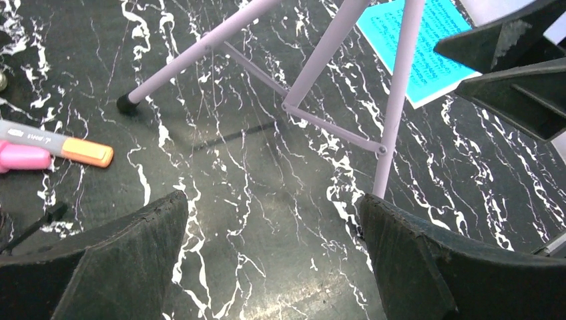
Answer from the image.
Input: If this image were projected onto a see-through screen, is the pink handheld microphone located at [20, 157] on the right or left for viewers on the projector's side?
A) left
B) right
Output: A
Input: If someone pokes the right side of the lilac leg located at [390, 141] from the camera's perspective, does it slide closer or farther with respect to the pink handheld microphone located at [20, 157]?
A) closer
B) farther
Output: A
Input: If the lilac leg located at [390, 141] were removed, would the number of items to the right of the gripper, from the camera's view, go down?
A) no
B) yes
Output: B
